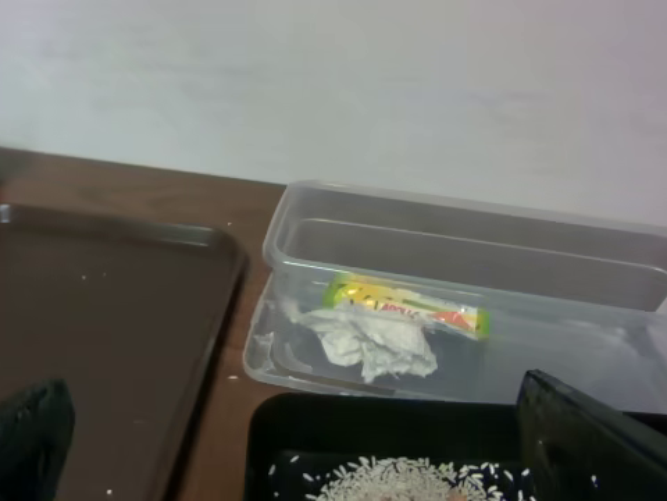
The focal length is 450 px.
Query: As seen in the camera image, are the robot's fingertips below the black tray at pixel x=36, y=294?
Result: yes
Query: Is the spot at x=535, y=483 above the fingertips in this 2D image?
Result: no
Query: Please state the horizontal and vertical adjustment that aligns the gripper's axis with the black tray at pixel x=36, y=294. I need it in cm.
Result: 21.2 centimetres to the left, 12.1 centimetres down
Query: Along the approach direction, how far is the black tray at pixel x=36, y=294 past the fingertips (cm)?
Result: 25.6 centimetres
